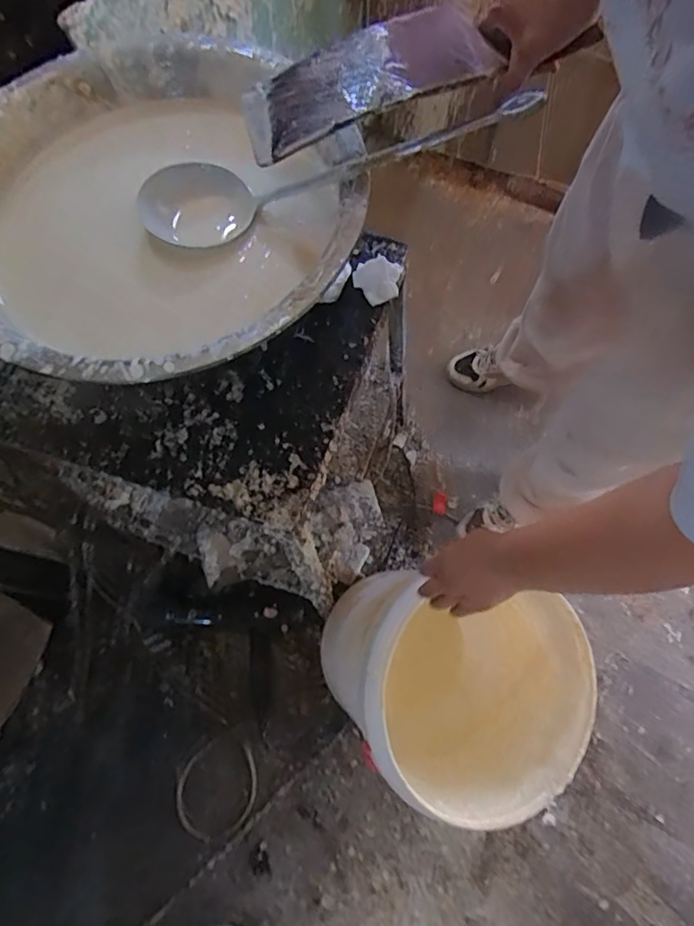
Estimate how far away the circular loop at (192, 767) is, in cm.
93.5
